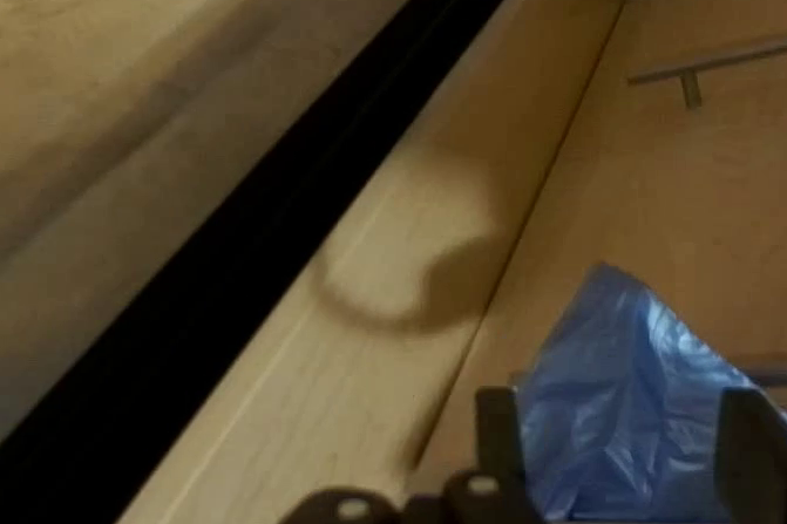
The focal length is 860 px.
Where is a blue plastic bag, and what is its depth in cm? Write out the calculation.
Location: (624, 385)
Endpoints: (608, 521), (655, 295)
Span in the image = sqrt((655 - 608)**2 + (521 - 295)**2) = 231 px
Physical span ~ 7.8 cm
Distance = focal length * physical span / span in the image = 860 * 7.8 / 231 = 29.0 cm
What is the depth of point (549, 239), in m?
0.48
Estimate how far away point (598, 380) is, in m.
0.29
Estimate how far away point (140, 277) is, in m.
0.31
